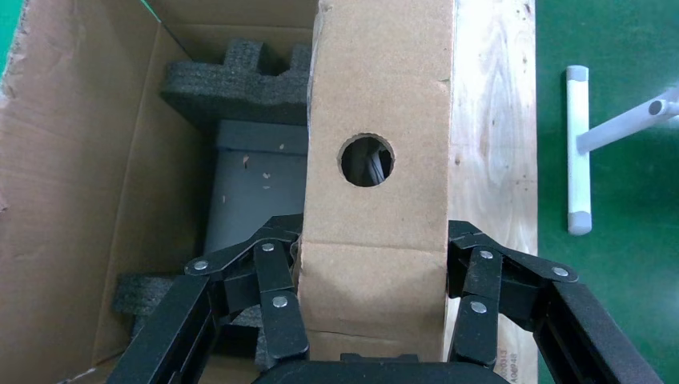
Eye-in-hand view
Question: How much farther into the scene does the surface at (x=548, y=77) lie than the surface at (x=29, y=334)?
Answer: ~846 millimeters

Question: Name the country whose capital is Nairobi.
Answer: Kenya

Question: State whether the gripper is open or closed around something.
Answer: Closed around a cardboard piece

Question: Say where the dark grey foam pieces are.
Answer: The dark grey foam pieces are inside the large open cardboard box.

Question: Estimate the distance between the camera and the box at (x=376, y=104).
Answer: ~122 millimeters

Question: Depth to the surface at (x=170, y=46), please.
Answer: ~418 millimeters

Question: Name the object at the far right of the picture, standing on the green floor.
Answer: A white metal leg

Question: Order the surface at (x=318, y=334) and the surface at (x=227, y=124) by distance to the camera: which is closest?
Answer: The surface at (x=318, y=334)

